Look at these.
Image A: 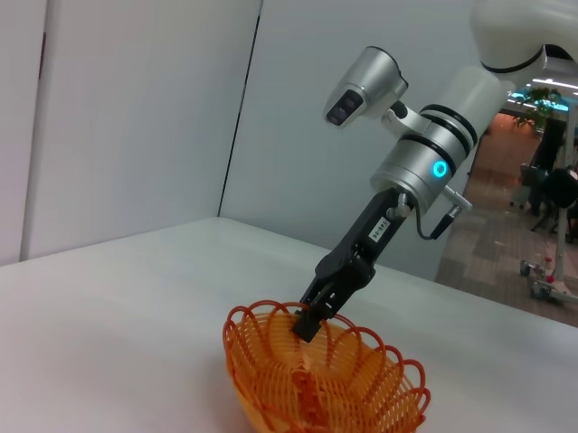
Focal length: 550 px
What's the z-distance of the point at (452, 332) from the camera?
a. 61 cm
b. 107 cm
a
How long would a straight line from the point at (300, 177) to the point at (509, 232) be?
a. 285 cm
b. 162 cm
a
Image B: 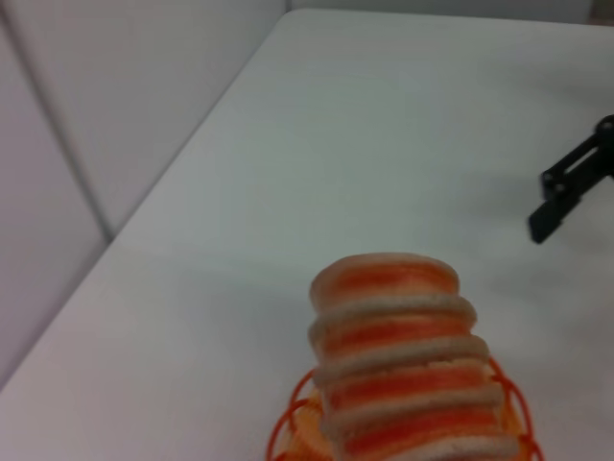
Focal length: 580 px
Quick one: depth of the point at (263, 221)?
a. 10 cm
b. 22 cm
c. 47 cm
c
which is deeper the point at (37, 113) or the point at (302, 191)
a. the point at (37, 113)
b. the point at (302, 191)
b
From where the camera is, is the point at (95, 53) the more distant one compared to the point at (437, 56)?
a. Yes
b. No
b
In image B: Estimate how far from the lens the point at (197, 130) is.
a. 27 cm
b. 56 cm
b
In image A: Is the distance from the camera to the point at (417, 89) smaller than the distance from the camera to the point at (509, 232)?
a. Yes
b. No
a
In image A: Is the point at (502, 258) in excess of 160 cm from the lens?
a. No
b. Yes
b
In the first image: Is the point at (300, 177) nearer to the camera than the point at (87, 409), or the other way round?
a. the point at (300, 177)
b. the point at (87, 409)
b
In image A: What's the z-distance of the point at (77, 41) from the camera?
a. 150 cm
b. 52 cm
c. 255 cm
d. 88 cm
b
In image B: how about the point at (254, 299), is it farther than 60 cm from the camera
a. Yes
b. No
b
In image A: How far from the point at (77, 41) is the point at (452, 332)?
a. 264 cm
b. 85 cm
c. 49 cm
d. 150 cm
c
